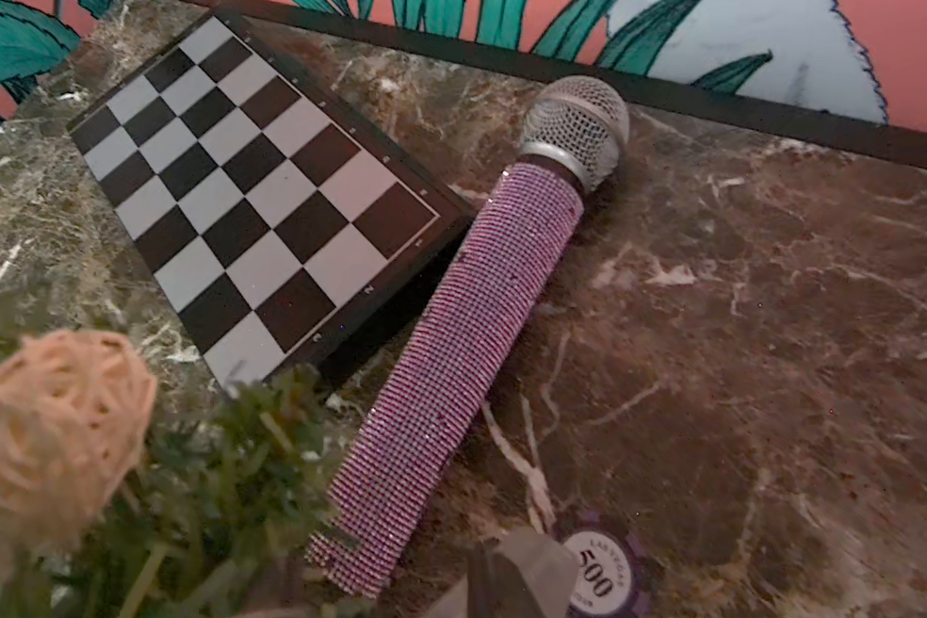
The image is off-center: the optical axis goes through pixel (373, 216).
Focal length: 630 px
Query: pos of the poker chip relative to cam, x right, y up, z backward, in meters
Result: (0.087, -0.123, -0.230)
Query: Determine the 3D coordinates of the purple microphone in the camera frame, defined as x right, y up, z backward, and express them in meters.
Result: (0.091, 0.044, -0.289)
